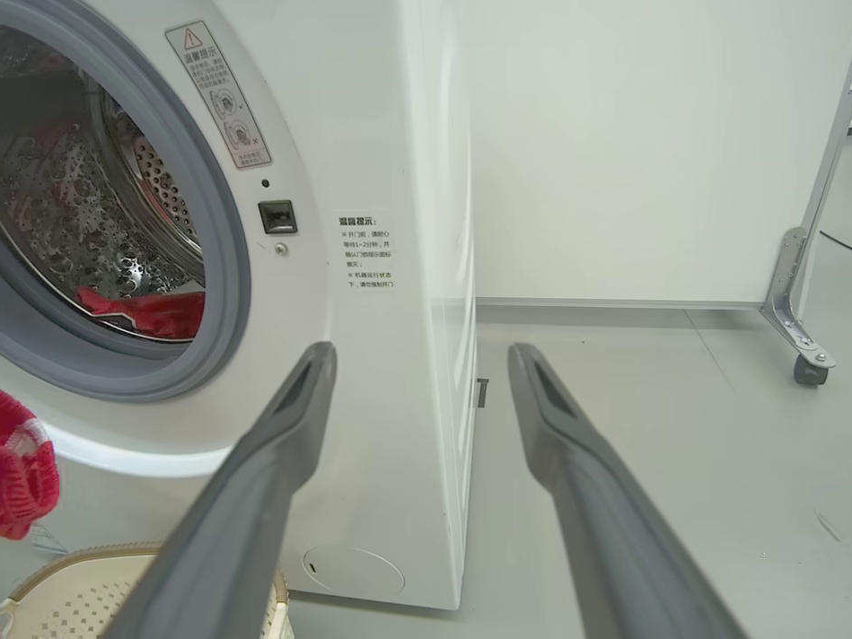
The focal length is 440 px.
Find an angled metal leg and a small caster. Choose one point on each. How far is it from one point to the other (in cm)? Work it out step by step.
Angled metal leg: pixel (777, 310), depth ≈ 81.9 cm
Small caster: pixel (809, 372), depth ≈ 72.3 cm
Offset in the image plane ≈ 11.6 cm
Depth offset = 81.9 - 72.3 = 9.6 cm
Total distance = sqrt(offset in the image plane^2 + depth offset^2) = sqrt(11.6^2 + 9.6^2) = 15.1 cm
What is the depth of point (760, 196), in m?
0.725
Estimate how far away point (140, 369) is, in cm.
39.1
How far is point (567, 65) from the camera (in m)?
0.673
